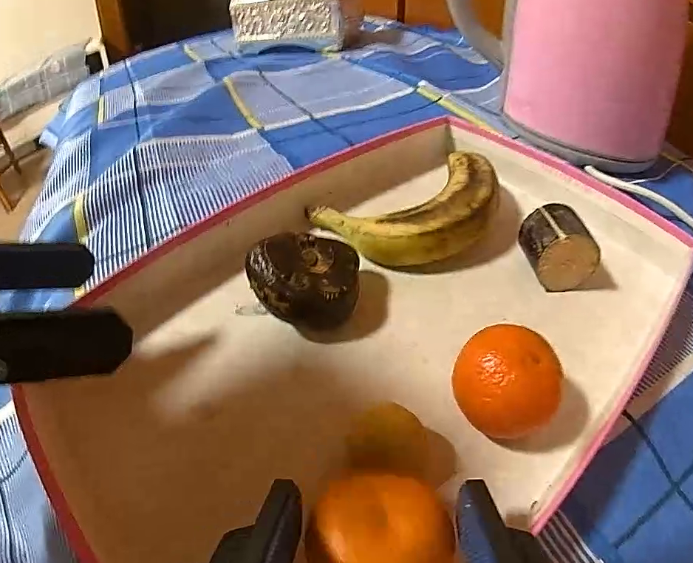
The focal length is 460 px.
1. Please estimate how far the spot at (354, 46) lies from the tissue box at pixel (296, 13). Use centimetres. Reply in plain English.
They're about 9.6 centimetres apart.
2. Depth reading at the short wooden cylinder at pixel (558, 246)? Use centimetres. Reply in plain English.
Approximately 19.1 centimetres.
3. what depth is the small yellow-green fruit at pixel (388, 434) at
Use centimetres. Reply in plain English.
The small yellow-green fruit at pixel (388, 434) sits about 13.4 centimetres away.
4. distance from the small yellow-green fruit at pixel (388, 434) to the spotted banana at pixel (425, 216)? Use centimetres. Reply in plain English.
About 11.3 centimetres apart.
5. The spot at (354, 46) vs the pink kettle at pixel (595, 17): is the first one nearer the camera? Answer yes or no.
no
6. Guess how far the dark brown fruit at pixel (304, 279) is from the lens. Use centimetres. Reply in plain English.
That's 17.8 centimetres.
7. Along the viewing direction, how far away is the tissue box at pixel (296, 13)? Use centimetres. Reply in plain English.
About 55.7 centimetres.
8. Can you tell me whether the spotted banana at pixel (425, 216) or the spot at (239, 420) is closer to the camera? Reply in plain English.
The spot at (239, 420) is the nearer one.
